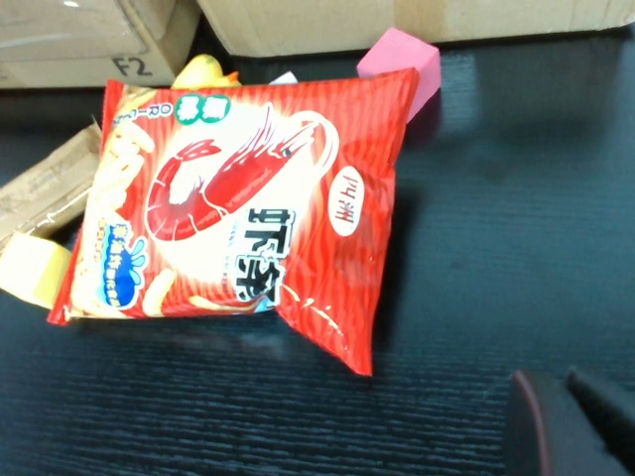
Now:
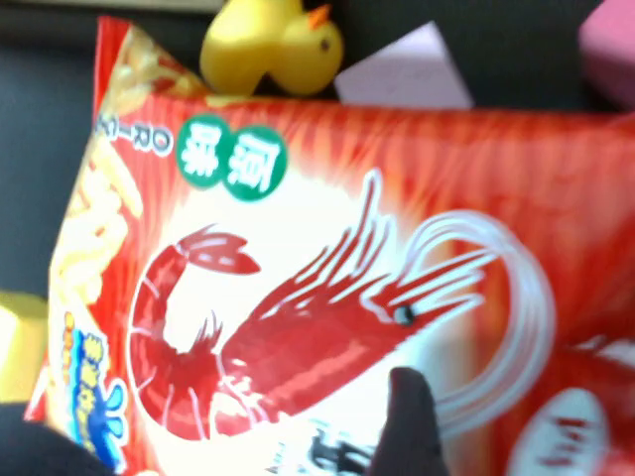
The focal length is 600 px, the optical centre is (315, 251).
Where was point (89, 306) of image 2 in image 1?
[117, 210]
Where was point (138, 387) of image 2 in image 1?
[154, 233]
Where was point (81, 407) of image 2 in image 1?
[111, 267]
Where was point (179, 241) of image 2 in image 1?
[176, 154]
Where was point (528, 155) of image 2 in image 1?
[326, 91]
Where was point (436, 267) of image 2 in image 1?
[296, 132]
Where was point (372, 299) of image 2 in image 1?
[272, 151]
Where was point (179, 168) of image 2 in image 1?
[176, 118]
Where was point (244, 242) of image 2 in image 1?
[213, 140]
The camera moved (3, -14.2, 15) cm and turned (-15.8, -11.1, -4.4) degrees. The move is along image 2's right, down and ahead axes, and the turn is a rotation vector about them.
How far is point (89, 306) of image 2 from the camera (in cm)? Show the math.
Match in image 1: (117, 210)
Lens distortion: small
With the camera's turn undone = (117, 210) rotated by (15.8, 11.1, 4.4) degrees = (242, 30)
Parallax in y = 30 − 306 = -276 px
Pixels from centre = 30 − 251 = -221 px
Depth = (focal length × move down − pixels from centre × move ahead) ÷ parallax = (600 × (-14.2) − (-221) × 15) ÷ (-276) = (-8520 − (-3315)) ÷ (-276) = -5205 ÷ (-276) = 18.9 cm
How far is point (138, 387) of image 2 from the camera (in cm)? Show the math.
Match in image 1: (154, 233)
Lens distortion: small
With the camera's turn undone = (154, 233) rotated by (15.8, 11.1, 4.4) degrees = (278, 56)
Parallax in y = 56 − 387 = -331 px
Pixels from centre = 56 − 251 = -195 px
Depth = (focal length × move down − pixels from centre × move ahead) ÷ parallax = (600 × (-14.2) − (-195) × 15) ÷ (-331) = (-8520 − (-2925)) ÷ (-331) = -5595 ÷ (-331) = 16.9 cm
